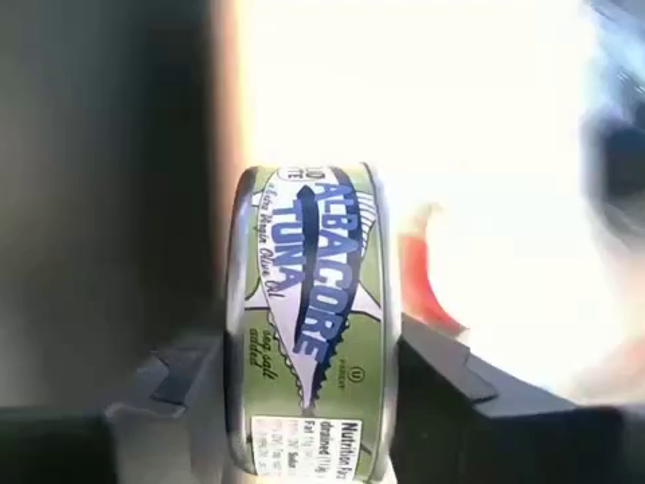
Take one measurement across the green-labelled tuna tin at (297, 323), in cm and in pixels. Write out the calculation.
Actual size: about 3.1 cm
Opposite edges: (227, 323), (398, 323)
Size in pixels = 398 - 227 = 171 px
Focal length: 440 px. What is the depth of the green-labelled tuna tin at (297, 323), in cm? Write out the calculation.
Depth = focal length * actual size / size in pixels = 440 * 3.1 / 171 = 8.0 cm
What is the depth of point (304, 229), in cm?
8.6
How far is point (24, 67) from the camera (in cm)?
29.4
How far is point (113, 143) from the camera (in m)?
0.323
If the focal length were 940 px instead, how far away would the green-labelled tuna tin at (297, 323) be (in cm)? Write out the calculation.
Depth = focal length * actual size / size in pixels = 940 * 3.1 / 171 = 17.0 cm
